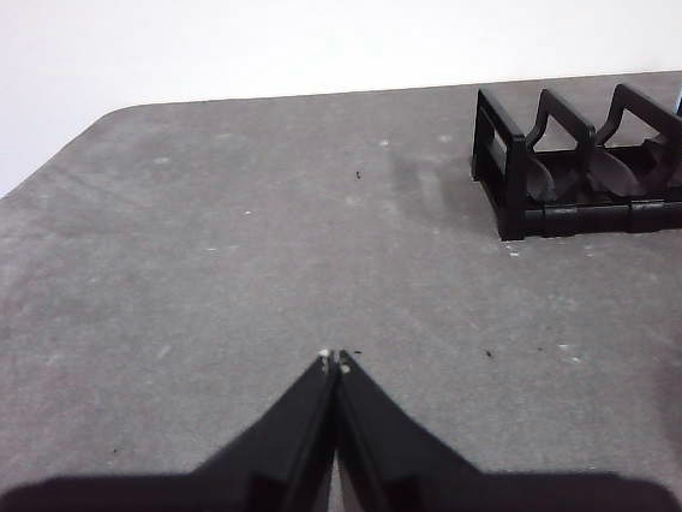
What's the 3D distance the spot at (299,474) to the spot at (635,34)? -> 79.8 centimeters or so.
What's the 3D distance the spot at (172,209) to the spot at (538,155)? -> 32.1 centimeters or so.
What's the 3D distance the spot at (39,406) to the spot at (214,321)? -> 10.3 centimeters or so.
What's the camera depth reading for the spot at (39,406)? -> It's about 28.8 centimeters away.
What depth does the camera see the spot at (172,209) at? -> That's 47.0 centimeters.
